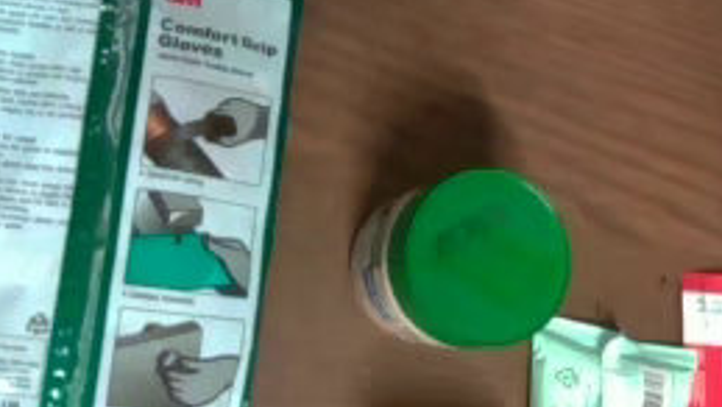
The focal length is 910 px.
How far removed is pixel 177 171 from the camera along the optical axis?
0.372 m

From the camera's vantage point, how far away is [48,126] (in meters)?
0.365

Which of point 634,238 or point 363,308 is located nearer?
point 363,308

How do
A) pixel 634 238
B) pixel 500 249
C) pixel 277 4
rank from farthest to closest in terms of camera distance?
pixel 634 238 → pixel 277 4 → pixel 500 249

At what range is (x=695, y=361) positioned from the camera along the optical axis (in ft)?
1.416

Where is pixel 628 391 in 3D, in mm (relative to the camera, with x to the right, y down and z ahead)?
(122, 85, 409)

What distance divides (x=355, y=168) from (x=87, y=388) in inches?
5.76

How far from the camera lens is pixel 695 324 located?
44.0 cm

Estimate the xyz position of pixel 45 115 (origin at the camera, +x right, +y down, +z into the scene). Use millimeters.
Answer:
(-126, -35, 365)

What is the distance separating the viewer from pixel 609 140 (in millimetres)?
442

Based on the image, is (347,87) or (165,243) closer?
(165,243)

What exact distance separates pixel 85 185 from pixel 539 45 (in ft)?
0.727

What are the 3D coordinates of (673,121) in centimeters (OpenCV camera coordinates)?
(15.7, -4.1, 45.2)

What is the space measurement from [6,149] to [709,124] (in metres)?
0.332

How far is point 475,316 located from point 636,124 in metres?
0.172

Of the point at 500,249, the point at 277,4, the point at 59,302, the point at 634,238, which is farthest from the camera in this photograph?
the point at 634,238

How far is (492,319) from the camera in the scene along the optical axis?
0.329m

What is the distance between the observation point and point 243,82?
387 mm

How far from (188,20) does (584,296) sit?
8.69 inches

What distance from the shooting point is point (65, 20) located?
0.371m

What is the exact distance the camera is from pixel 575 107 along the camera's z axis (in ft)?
1.441

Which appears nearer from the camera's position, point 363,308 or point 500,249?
point 500,249

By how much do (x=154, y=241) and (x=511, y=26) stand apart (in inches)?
7.78
